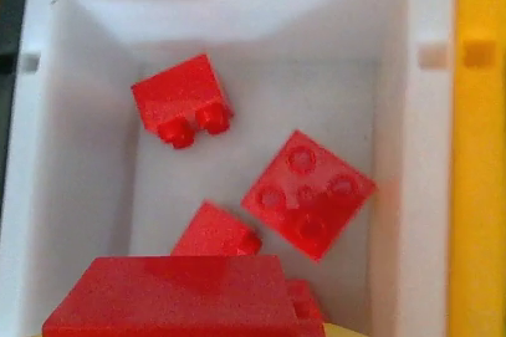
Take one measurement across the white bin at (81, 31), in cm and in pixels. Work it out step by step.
Real size: about 11.9 cm
Opposite edges: (11, 128), (449, 141)
Size in pixels = sqrt((449 - 11)^2 + (141 - 128)^2) = 438 px
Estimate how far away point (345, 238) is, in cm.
18.7
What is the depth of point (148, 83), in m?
0.185
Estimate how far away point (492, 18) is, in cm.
11.3
